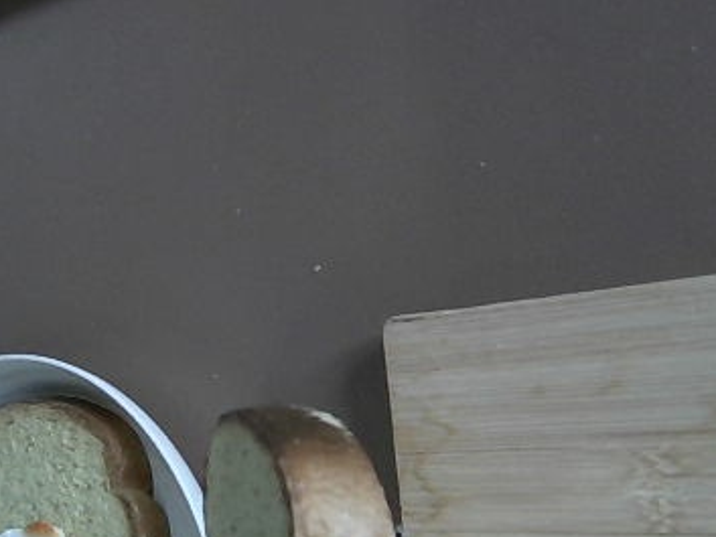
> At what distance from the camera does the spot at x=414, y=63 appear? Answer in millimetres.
302 millimetres.
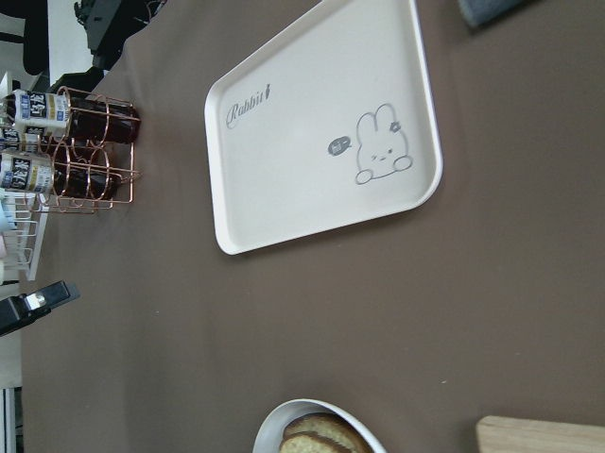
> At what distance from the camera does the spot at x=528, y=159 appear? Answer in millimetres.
298 millimetres.
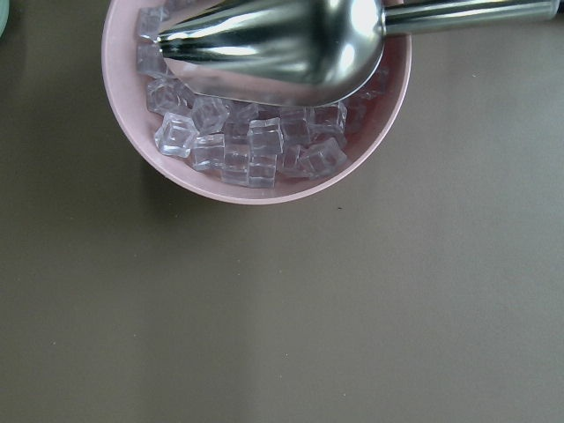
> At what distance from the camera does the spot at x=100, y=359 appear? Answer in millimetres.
349 millimetres.
